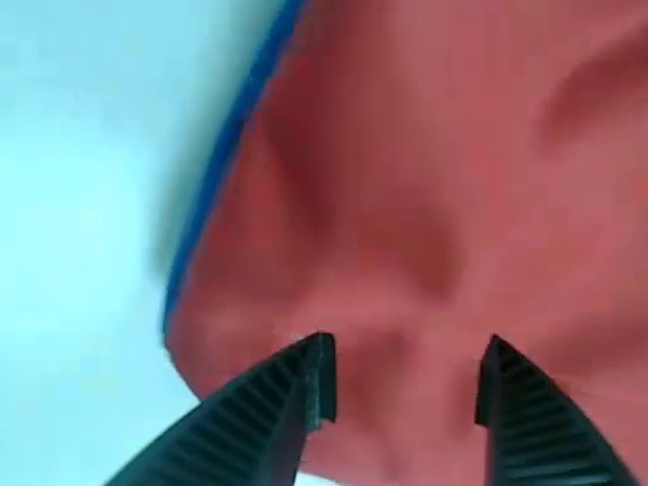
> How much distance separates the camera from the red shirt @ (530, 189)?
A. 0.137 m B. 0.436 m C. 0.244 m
A
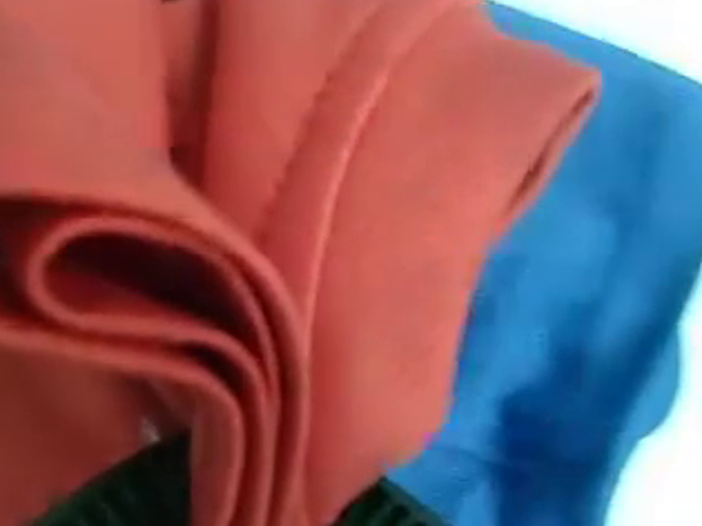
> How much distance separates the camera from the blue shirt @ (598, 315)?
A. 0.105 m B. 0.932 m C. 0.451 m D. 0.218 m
D
